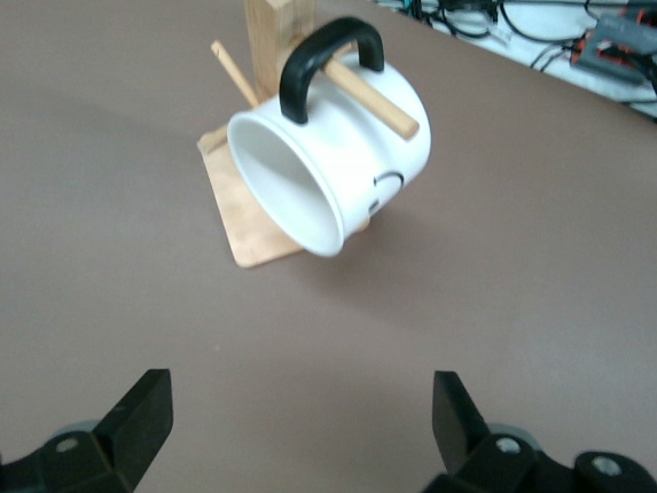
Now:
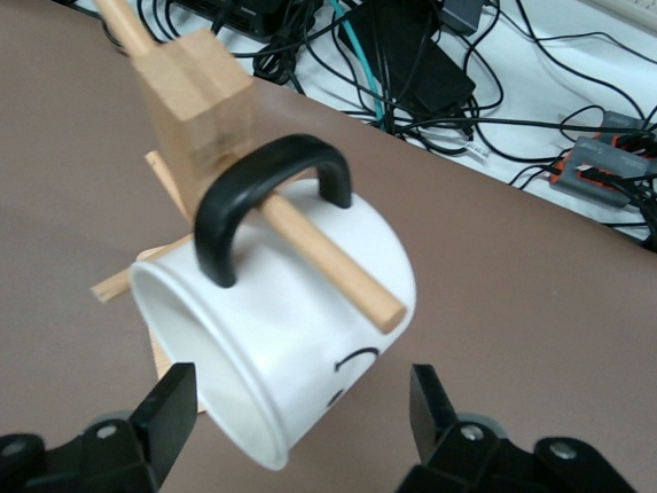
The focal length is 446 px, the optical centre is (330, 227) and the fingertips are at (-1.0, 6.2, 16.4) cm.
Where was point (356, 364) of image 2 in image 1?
[388, 184]
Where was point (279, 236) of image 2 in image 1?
[336, 88]
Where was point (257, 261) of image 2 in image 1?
[320, 109]
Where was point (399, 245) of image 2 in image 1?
[417, 101]
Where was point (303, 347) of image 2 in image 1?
[354, 166]
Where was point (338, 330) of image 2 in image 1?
[376, 156]
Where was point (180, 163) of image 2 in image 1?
[265, 42]
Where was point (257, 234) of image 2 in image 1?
[319, 92]
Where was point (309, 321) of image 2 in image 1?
[357, 148]
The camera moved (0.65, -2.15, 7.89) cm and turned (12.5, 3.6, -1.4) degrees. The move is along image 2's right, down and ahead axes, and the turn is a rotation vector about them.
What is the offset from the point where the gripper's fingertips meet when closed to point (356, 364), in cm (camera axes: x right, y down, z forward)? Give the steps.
In image 1: (388, 184)
Lens distortion: small
Without the rotation = (388, 184) rotated by (-12.5, -3.6, 1.4) degrees = (360, 283)
Parallax in y = 283 - 364 = -81 px
Pixels from centre = 283 - 227 = 56 px
Depth = (focal length * move down - pixels from centre * move ahead) / parallax = (446 * (-2.15) - 56 * 7.89) / (-81) = (-958.9 - 441.84) / (-81) = -1400.74 / (-81) = 17.3 cm
Right of the camera = (x - centre x) * depth / focal length = (356 - 330) * 17.3 / 446 = 1.0 cm
Down from the camera = (y - centre y) * depth / focal length = (364 - 227) * 17.3 / 446 = 5.3 cm
Offset = (right, down, depth) - fingertips = (1.0, 5.3, 17.3) - (-1.0, 6.2, 16.4) = (2.0, -0.9, 0.9) cm
Between the fingers? maybe
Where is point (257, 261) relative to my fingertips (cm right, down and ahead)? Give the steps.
In image 1: (320, 109)
Lens distortion: small
Without the rotation = (320, 109) rotated by (-12.5, -3.6, 1.4) degrees = (294, 208)
Parallax in y = 208 - 261 = -53 px
Pixels from centre = 208 - 227 = -19 px
Depth = (focal length * move down - pixels from centre * move ahead) / parallax = (446 * (-2.15) - (-19) * 7.89) / (-53) = (-958.9 - (-149.91)) / (-53) = -808.99 / (-53) = 15.3 cm
Right of the camera = (x - centre x) * depth / focal length = (257 - 330) * 15.3 / 446 = -2.5 cm
Down from the camera = (y - centre y) * depth / focal length = (261 - 227) * 15.3 / 446 = 1.2 cm
Offset = (right, down, depth) - fingertips = (-2.5, 1.2, 15.3) - (-1.0, 6.2, 16.4) = (-1.5, -5.0, -1.1) cm
Between the fingers? no
